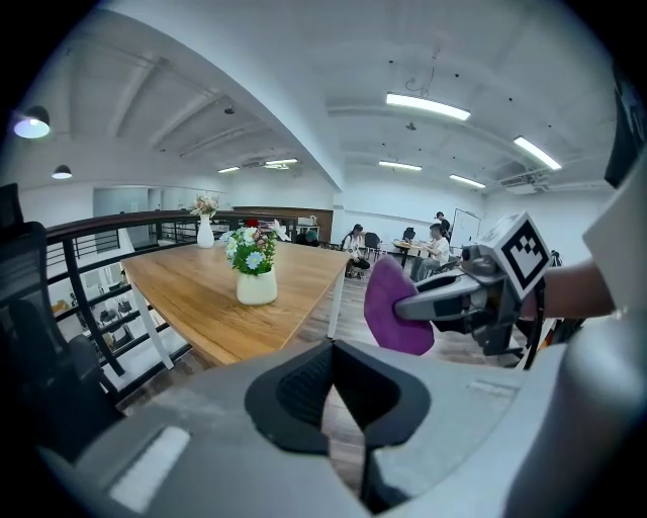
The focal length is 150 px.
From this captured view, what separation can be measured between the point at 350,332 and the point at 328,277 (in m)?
1.022

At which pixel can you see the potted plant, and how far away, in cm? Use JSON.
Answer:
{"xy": [253, 268], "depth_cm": 30.7}

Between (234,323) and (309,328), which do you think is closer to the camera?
(234,323)

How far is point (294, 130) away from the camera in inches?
67.25

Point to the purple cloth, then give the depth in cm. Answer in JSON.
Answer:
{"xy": [383, 299], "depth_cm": 18.9}

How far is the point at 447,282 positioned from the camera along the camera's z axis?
0.185 meters

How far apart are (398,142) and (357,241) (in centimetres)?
302.8

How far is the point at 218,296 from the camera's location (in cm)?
34.9

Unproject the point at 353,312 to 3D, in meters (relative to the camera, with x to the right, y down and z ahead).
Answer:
(0.310, 0.590, 1.721)

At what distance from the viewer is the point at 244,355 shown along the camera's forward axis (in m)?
0.205

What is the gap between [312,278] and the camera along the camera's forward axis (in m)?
0.559

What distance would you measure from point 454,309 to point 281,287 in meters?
0.426

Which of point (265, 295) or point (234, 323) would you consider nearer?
point (234, 323)

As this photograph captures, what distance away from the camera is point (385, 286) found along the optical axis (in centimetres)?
19.0

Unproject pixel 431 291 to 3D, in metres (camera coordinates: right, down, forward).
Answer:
(0.124, 0.036, 0.159)

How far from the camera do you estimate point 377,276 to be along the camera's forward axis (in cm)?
19.7

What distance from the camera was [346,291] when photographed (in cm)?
221.7

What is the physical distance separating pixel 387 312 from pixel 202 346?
301 mm

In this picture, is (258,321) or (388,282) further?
(258,321)
